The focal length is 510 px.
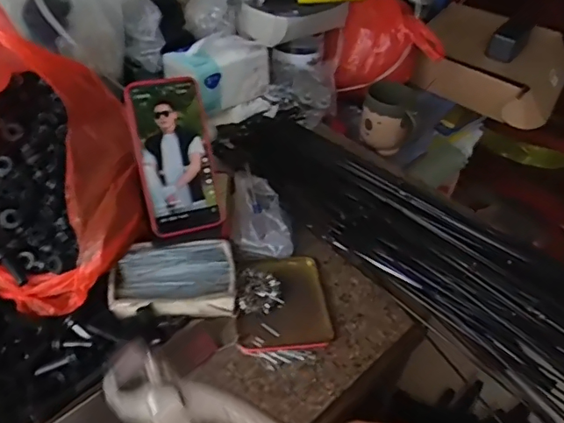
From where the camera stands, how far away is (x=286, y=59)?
2.974 feet

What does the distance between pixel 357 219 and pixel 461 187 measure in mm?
1081

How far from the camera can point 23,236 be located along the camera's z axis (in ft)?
1.626

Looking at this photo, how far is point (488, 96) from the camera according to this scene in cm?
101.6

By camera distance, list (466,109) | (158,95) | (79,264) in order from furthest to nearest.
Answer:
(466,109), (158,95), (79,264)

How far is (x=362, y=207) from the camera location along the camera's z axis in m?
0.633

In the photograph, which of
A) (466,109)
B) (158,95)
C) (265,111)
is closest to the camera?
(158,95)

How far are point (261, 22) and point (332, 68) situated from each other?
0.652ft

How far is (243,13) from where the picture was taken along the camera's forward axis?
84.8 centimetres

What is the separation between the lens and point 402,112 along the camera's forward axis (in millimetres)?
850

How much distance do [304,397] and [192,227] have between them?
8.32 inches

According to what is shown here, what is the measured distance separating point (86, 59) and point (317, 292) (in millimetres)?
438

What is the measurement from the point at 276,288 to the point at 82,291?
20.2 cm

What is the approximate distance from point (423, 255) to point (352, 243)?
84mm

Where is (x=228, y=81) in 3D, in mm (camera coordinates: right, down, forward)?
(-82, -200, 780)

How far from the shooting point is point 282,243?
597 millimetres

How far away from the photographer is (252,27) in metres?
0.847

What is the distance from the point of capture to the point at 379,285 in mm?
597

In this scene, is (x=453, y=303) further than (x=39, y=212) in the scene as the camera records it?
Yes

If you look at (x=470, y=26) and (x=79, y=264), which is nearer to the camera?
(x=79, y=264)

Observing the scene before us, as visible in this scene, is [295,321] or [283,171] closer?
[295,321]

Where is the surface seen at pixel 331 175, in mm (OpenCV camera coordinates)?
(67, -49, 688)

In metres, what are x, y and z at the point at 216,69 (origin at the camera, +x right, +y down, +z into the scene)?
(-0.099, -0.213, 0.760)
